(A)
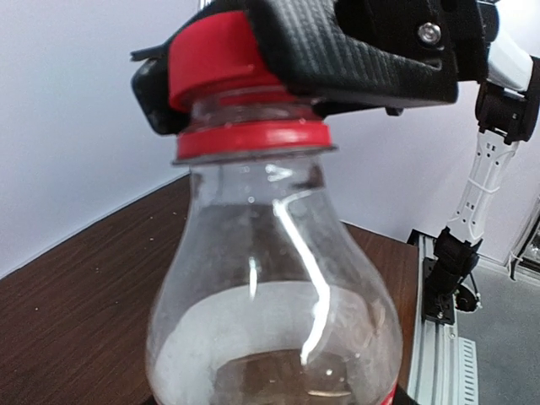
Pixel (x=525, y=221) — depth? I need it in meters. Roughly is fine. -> 0.55 m
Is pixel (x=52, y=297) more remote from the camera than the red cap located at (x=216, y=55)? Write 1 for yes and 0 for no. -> 1
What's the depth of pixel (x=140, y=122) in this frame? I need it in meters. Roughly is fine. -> 0.65 m
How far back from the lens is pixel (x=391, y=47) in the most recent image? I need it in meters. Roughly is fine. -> 0.06 m
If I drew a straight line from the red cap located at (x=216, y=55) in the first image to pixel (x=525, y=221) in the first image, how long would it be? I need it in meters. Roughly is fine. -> 0.83 m
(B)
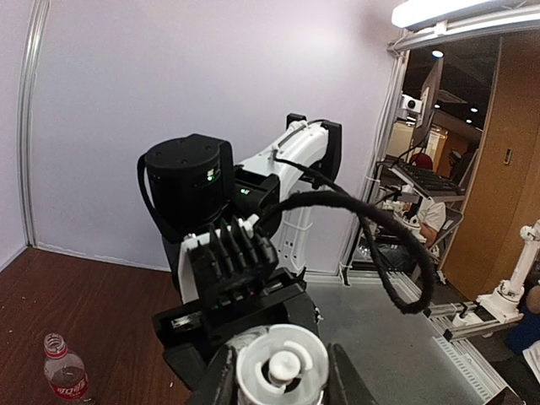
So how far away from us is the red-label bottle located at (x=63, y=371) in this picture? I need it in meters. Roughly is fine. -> 0.25 m
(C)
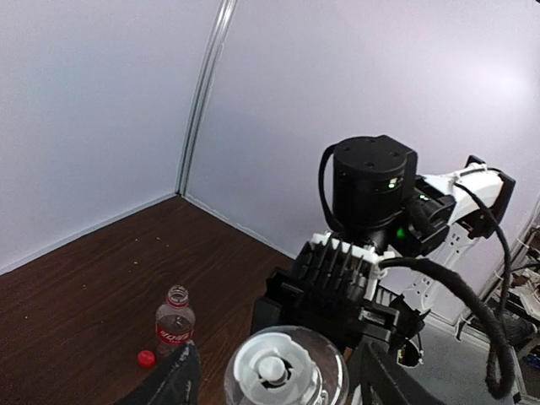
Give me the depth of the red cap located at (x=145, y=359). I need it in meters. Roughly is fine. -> 0.39 m
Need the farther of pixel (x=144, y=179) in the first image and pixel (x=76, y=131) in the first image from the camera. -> pixel (x=144, y=179) in the first image
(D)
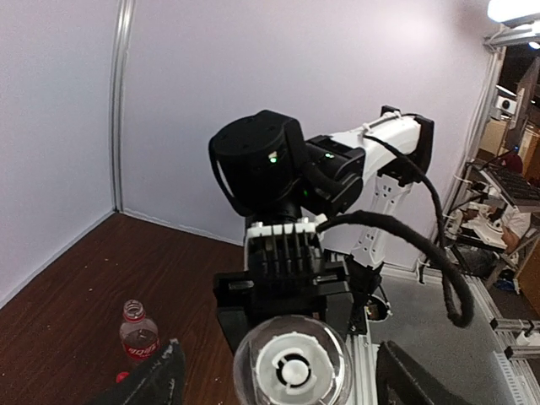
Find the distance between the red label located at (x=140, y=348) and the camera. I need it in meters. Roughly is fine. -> 0.35 m
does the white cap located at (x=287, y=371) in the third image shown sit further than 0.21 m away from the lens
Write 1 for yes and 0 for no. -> 0
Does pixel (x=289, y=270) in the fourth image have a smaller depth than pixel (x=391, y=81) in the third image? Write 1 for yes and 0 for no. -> 1
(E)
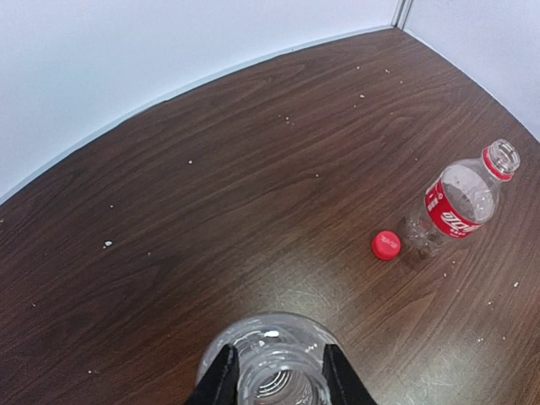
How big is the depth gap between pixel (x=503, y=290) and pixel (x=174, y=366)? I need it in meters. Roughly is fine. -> 0.04 m
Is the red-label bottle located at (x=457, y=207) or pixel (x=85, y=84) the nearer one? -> the red-label bottle located at (x=457, y=207)
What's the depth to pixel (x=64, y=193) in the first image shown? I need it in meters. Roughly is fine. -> 0.50 m
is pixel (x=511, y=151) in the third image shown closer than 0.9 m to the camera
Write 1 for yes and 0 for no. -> 1
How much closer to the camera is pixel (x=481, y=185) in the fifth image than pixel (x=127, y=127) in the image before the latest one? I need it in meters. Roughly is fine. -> 0.58 m
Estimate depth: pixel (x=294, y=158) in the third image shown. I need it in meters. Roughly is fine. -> 0.77 m
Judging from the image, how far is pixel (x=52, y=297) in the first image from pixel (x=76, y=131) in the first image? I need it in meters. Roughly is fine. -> 0.34 m
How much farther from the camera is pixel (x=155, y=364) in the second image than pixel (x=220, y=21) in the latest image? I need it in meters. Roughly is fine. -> 0.07 m
